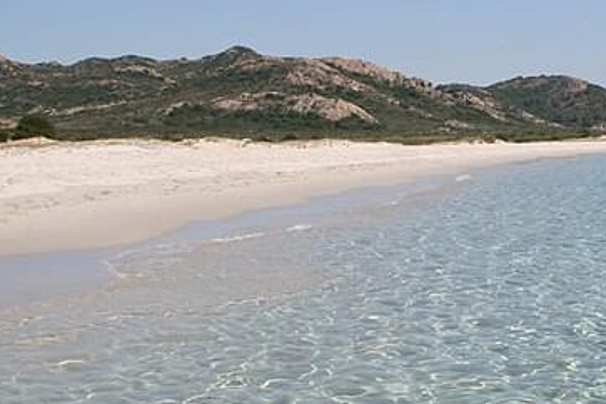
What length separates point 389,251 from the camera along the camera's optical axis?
61.0 feet

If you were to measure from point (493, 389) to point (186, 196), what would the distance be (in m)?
24.1

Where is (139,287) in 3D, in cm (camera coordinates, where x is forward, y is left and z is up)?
(1450, 230, -123)

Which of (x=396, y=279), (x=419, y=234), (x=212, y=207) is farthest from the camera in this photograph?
(x=212, y=207)

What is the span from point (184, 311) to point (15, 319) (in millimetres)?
1956

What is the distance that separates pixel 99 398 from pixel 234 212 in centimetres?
1858

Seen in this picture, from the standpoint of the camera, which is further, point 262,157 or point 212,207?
point 262,157

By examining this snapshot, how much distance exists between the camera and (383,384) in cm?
901

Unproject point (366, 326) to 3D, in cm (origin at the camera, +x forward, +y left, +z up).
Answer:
(1160, -74, -145)

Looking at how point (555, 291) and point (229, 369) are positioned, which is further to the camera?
point (555, 291)

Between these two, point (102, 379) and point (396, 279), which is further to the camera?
point (396, 279)

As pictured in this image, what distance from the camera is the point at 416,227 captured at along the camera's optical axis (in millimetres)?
23060

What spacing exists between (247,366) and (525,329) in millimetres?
3380

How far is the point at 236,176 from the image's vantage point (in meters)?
41.9

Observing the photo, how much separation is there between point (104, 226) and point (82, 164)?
19.6 meters

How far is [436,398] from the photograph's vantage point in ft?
27.9

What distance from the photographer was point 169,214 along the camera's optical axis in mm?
26271

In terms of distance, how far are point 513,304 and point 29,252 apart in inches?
371

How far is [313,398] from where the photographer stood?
863cm

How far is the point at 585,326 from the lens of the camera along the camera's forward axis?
1124 cm

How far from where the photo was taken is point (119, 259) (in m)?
17.8

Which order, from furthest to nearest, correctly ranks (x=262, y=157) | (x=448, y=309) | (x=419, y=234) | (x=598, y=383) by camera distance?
1. (x=262, y=157)
2. (x=419, y=234)
3. (x=448, y=309)
4. (x=598, y=383)

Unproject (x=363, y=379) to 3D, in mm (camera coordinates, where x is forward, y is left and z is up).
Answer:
(9204, -558, -1648)
